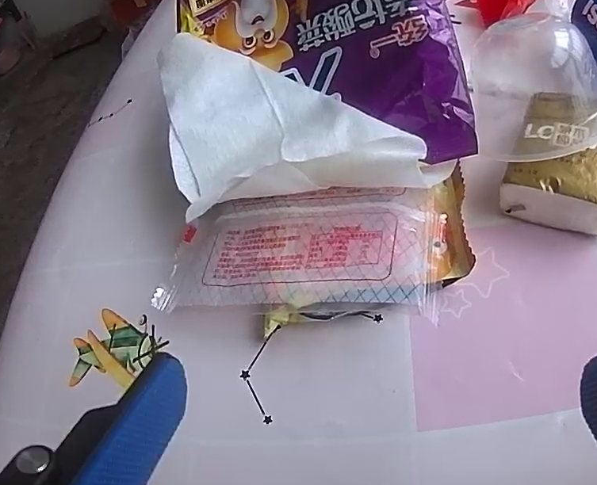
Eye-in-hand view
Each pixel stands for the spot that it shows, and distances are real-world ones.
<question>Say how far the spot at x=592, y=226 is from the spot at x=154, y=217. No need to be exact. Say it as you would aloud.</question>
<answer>Nine inches.</answer>
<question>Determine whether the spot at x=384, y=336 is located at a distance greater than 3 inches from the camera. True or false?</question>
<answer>True.</answer>
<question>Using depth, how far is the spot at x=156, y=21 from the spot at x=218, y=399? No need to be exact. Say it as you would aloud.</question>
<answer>Sixteen inches.</answer>
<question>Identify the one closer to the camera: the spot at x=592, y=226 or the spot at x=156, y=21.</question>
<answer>The spot at x=592, y=226.</answer>
